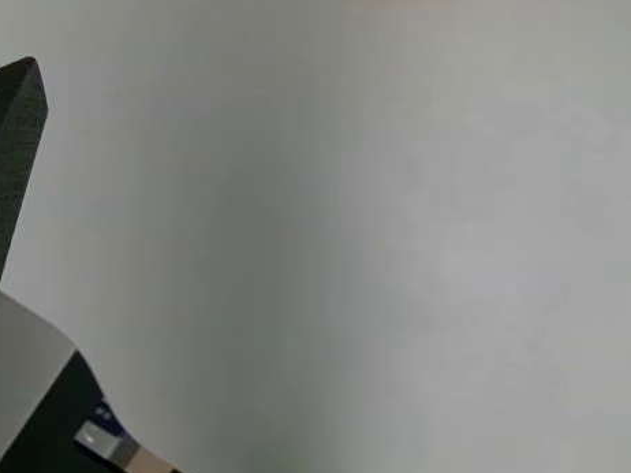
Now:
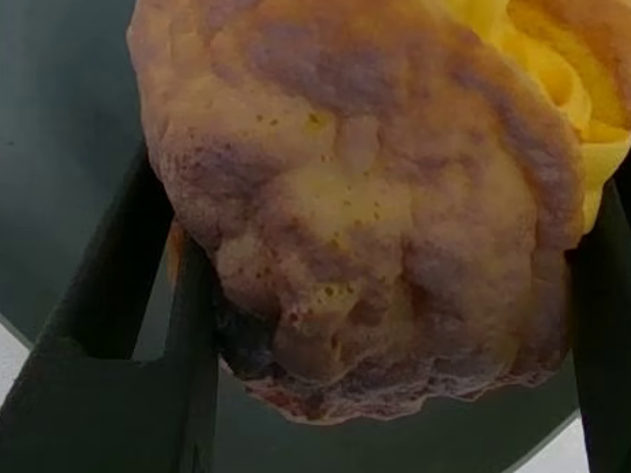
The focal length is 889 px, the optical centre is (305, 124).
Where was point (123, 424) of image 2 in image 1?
on the gripper
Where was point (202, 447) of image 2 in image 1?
on the gripper
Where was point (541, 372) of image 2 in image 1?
on the gripper
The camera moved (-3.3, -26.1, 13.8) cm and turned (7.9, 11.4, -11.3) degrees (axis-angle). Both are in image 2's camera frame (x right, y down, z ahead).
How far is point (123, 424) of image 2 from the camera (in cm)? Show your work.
In image 1: it moves with the camera, so can't triangulate
Depth by eye ≈ 8.0 cm
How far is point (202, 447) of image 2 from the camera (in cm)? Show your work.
In image 1: it moves with the camera, so can't triangulate
Depth by eye ≈ 8.9 cm
